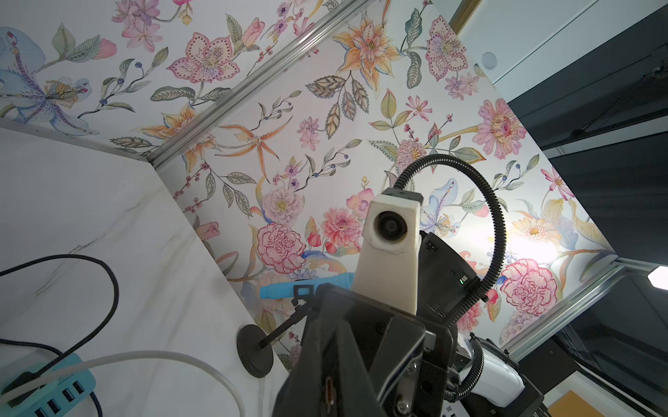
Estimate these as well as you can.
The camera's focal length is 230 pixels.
1. Which has the lower depth value, the spot at pixel x=172, y=319 or the spot at pixel x=207, y=136?
spot at pixel x=172, y=319
2. I want to know how far the spot at pixel x=235, y=243 is from the camera. Give it in cm. A rough figure will do.
71
3. Out of the spot at pixel x=385, y=17 and the spot at pixel x=518, y=403, which is closer in?
spot at pixel x=518, y=403
4. Calculate the distance from the spot at pixel x=172, y=319 to the spot at pixel x=292, y=363. Give it in cm. A rough figure will do.
40
5. Find the distance between the spot at pixel x=518, y=403 and the spot at pixel x=207, y=136. Give it in cm. A rough figure will do.
88
6. For the log: distance between the spot at pixel x=385, y=17 and the spot at pixel x=454, y=237 in cm? A rough figure will do.
66
7. What's the distance from my viewpoint to the spot at pixel x=454, y=237 in cm? A rough figure will do.
69
